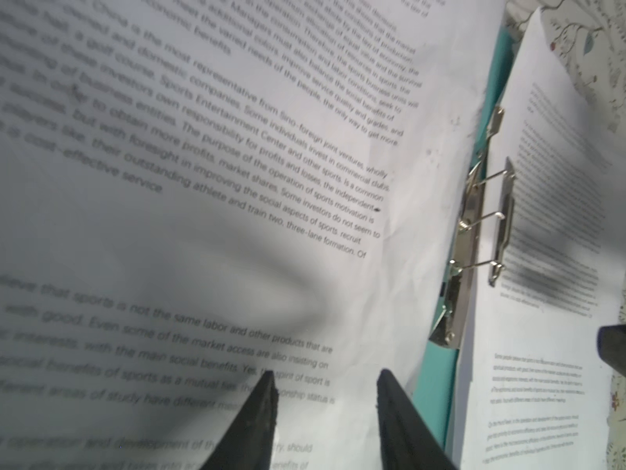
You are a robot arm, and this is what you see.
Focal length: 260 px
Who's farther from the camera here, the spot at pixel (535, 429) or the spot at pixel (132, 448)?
spot at pixel (535, 429)
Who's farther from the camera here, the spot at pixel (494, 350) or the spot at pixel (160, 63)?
spot at pixel (494, 350)
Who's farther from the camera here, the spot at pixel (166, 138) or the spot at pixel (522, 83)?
spot at pixel (522, 83)
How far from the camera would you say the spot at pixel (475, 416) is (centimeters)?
15.5
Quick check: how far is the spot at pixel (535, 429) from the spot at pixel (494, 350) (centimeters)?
7.9
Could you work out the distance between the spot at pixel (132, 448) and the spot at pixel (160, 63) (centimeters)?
12.1
